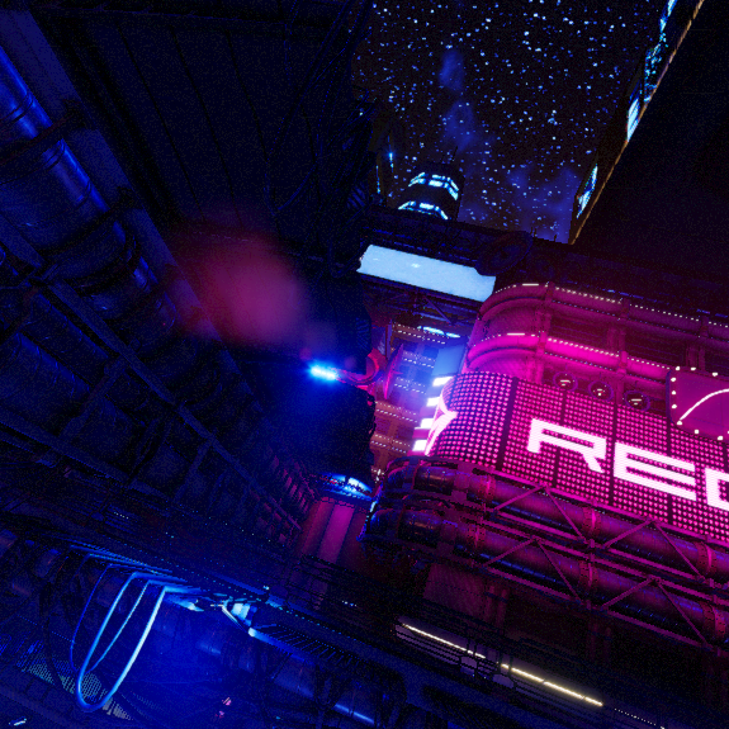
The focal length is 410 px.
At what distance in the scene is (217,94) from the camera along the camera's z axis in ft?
20.4

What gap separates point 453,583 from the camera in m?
21.1

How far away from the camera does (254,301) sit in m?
10.6

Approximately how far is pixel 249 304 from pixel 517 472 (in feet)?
56.9

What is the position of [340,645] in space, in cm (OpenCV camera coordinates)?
(-53, 618, 871)

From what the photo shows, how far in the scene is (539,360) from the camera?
27058 millimetres

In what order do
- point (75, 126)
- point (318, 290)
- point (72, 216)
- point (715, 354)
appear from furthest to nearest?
1. point (715, 354)
2. point (318, 290)
3. point (72, 216)
4. point (75, 126)

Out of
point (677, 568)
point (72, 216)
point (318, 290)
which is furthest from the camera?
point (677, 568)

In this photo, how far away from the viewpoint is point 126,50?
6.06 m

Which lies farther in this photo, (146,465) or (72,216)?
(146,465)

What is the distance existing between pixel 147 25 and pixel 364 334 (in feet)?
21.4

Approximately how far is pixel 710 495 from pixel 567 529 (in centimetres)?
841

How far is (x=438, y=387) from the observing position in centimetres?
4270

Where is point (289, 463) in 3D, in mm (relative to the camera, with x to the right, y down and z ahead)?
(-4100, 5444, 22075)

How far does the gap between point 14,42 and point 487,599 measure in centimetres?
2428

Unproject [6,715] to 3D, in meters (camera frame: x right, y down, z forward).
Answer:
(-16.60, 16.32, 18.45)

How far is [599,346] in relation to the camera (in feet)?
92.1

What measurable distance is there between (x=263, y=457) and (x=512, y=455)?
1335cm

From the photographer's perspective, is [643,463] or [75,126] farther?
[643,463]

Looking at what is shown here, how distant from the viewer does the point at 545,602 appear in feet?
65.7

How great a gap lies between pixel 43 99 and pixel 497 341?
1025 inches

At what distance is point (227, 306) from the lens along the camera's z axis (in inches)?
435
